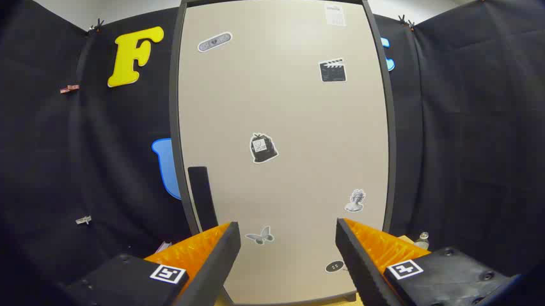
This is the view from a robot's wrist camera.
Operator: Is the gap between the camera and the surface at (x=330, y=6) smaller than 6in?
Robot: no
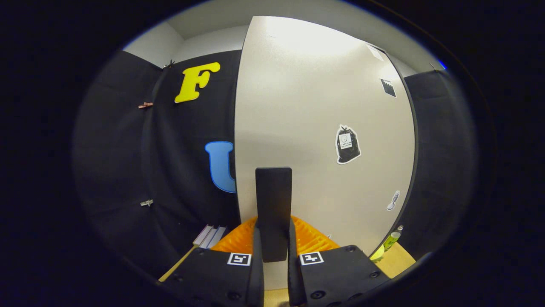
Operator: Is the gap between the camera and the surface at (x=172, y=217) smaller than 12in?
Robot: no
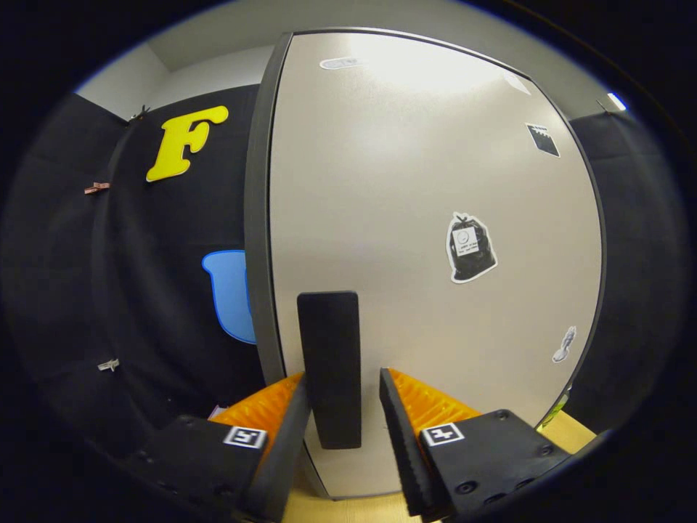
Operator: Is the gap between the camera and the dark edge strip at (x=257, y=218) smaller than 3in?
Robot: no
